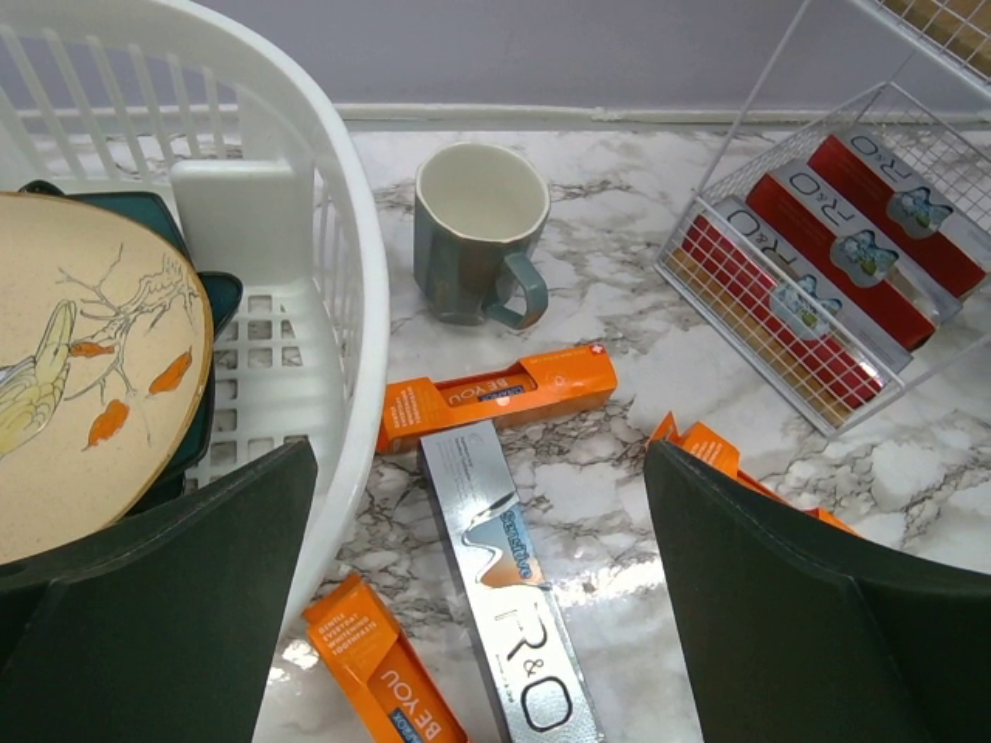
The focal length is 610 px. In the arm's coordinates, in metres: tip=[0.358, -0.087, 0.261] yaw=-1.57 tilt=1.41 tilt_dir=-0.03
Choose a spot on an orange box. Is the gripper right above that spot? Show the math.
Orange box: at (356, 633)
Going straight down, the gripper lands at: (418, 618)
Gap right in the picture: about -0.032 m
Gap up in the picture: about -0.014 m
Picture right, in the arm's axes = (cos(yaw), sin(yaw)) = (cos(-1.57), sin(-1.57)) = (0.001, -1.000)
Picture up, in the arm's axes = (-sin(yaw), cos(yaw)) = (1.000, 0.001)
Move = gap right * picture right + gap up * picture up = -0.032 * (0.001, -1.000) + (-0.014) * (1.000, 0.001) = (-0.014, 0.032) m
Goal = tip + move = (0.358, -0.087) + (-0.014, 0.032) = (0.344, -0.055) m
Length of the move = sqrt((-0.014)^2 + 0.032^2) = 0.035 m
Lined up (within 0.02 m)? 0.035 >= 0.02, so no
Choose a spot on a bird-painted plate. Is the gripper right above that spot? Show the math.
Bird-painted plate: at (104, 316)
Going straight down, the gripper lands at: (418, 618)
Gap right in the picture: about -0.185 m
Gap up in the picture: about 0.137 m
Picture right, in the arm's axes = (cos(yaw), sin(yaw)) = (cos(-1.57), sin(-1.57)) = (0.001, -1.000)
Picture up, in the arm's axes = (-sin(yaw), cos(yaw)) = (1.000, 0.001)
Move = gap right * picture right + gap up * picture up = -0.185 * (0.001, -1.000) + 0.137 * (1.000, 0.001) = (0.137, 0.185) m
Goal = tip + move = (0.358, -0.087) + (0.137, 0.185) = (0.495, 0.098) m
Length of the move = sqrt(0.137^2 + 0.185^2) = 0.230 m
Lined up (within 0.02 m)? 0.230 >= 0.02, so no
